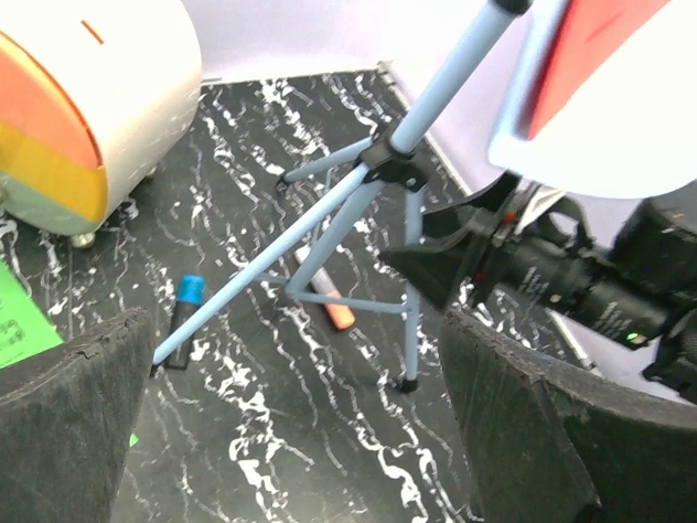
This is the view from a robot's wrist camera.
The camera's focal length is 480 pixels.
**Question:** Which direction, left or right, would you tug the blue-capped marker at pixel (189, 288) to get it nearer the middle of the image?
**Answer:** right

**Question:** If the gripper drifted off the sheet-music tripod at pixel (390, 153) and ended up over the blue-capped marker at pixel (189, 288), which way did it drift, left or right?
**Answer:** left

**Question:** Were the two exactly the same model, which would appear bigger in this gripper's view, the sheet-music tripod at pixel (390, 153) or the blue-capped marker at pixel (189, 288)?
**Answer:** the sheet-music tripod

**Question:** If you read the image row by row starting at the top edge, which of the blue-capped marker at pixel (189, 288) or the sheet-music tripod at pixel (390, 153) comes up first?
**Answer:** the sheet-music tripod

**Question:** Plotting raw top-origin pixel (x, y) centers on a standard y-up chart, which point sits nearer the chart's bottom, the sheet-music tripod at pixel (390, 153) or the blue-capped marker at pixel (189, 288)?
**Answer:** the sheet-music tripod

